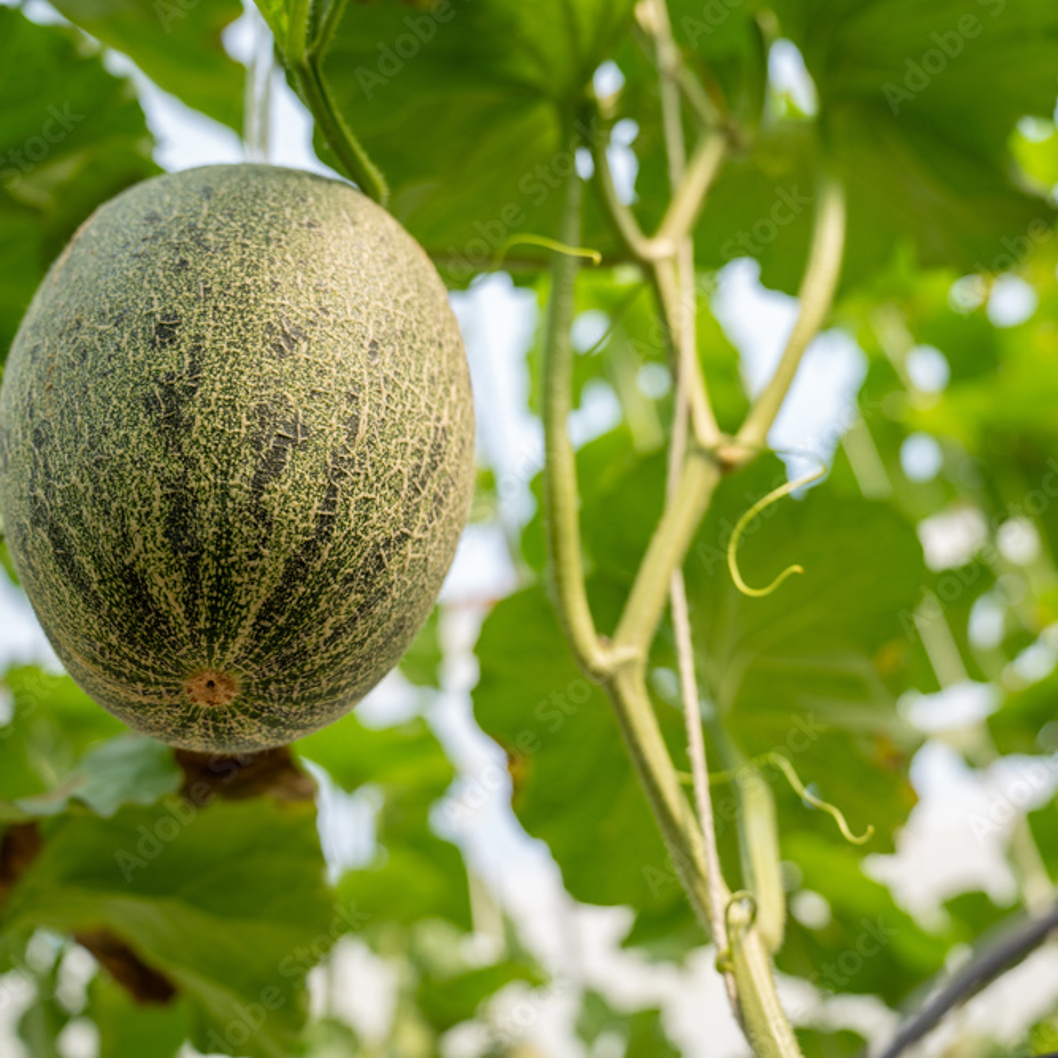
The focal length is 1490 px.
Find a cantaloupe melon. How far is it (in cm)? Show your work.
Pixel: (233, 451)
Edges: (210, 751), (257, 165)
Size in the image = sqrt((257 - 210)^2 + (751 - 165)^2) = 588 px
Physical size: about 13.7 cm
Distance from the camera = focal length * physical size / size in the image = 1490 * 13.7 / 588 = 34.7 cm
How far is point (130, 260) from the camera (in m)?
0.358
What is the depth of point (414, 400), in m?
0.364
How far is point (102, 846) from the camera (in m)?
0.481
